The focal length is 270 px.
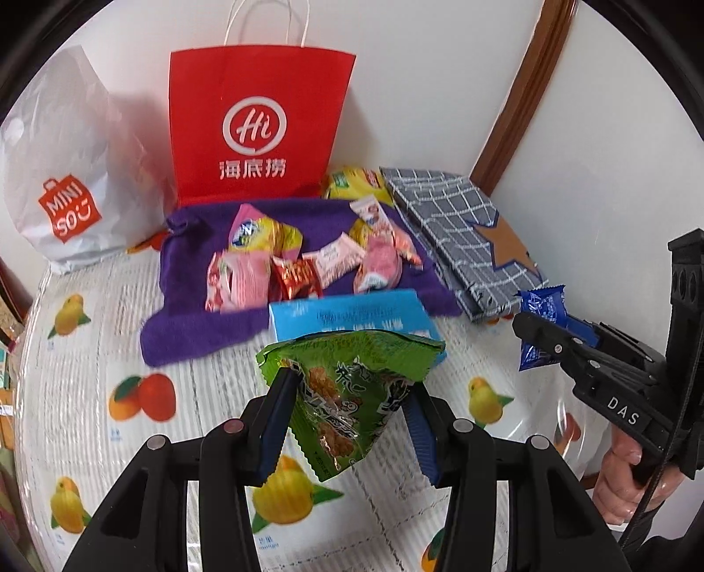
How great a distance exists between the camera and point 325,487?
7.68 inches

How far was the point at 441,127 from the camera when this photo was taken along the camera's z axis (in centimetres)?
47.8

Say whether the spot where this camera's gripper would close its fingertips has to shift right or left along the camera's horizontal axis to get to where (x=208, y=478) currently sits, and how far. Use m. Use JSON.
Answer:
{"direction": "left", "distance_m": 0.035}

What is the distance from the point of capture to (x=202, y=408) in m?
0.213

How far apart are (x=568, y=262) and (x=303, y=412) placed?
2.126 ft

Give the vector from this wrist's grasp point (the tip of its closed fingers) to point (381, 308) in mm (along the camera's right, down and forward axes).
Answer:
(33, -32, 125)

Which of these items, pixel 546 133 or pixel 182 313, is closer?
pixel 182 313

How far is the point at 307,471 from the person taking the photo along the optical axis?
202 mm

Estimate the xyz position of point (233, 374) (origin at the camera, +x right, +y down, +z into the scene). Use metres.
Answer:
(-0.110, 0.068, 0.242)

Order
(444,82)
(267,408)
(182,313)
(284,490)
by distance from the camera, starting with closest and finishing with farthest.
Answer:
(267,408)
(284,490)
(182,313)
(444,82)

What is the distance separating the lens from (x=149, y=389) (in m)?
0.205

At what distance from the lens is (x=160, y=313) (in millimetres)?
219

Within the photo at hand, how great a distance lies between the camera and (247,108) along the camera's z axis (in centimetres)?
25.1

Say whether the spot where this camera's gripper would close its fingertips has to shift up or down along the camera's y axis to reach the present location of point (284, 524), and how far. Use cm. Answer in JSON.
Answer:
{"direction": "down", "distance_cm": 14.5}

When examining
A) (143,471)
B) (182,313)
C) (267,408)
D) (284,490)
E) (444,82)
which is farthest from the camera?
(444,82)

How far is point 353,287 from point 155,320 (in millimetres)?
233

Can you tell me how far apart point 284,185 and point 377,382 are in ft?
1.162

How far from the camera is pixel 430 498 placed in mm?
199

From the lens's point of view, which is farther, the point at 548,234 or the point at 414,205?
the point at 548,234

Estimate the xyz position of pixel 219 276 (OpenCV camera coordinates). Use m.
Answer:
(-0.135, -0.030, 0.264)

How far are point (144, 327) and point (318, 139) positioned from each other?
31.9cm

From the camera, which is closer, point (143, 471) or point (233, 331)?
point (143, 471)

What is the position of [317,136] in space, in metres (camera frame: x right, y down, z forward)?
(-0.040, -0.231, 0.317)

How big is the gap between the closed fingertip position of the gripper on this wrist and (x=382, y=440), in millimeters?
145

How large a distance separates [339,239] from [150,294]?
260mm

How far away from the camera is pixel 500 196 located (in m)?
0.596

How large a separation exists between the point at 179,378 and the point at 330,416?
0.646 feet
